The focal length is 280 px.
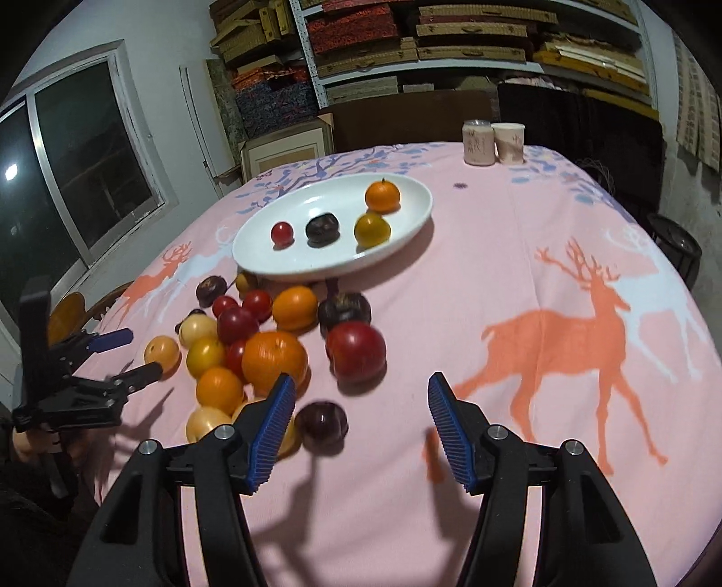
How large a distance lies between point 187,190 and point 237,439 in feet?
5.487

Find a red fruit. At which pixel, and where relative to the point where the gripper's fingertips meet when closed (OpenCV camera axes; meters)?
(357, 352), offset (-0.005, -0.009, 0.040)

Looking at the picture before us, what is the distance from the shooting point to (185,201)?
1253 mm

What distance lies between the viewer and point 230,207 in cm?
55.2

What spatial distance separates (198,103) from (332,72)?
2.681ft

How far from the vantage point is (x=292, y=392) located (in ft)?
0.378

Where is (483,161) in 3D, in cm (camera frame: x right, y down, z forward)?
(23.7, -28.9, 45.8)

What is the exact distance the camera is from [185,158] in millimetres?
1170

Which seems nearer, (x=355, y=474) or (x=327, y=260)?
(x=355, y=474)

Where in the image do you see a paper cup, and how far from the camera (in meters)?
[509, 142], 0.419 meters

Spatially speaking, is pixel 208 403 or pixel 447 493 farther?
pixel 208 403

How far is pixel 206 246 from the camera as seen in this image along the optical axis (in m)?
0.410

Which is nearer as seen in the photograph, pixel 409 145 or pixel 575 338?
pixel 575 338

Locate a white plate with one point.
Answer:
[271, 258]

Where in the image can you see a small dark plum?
[324, 422]

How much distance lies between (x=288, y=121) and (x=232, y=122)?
0.399m

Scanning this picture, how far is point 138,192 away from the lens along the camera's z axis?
3.403 ft

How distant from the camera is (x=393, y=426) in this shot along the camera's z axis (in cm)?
15.8

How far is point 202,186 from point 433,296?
1647 millimetres

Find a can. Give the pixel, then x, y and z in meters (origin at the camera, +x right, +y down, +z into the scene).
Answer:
(479,142), at (0.225, -0.317, 0.432)

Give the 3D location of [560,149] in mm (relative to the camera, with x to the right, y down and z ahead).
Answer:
(928, -745, 897)

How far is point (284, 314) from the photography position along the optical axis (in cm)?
22.4
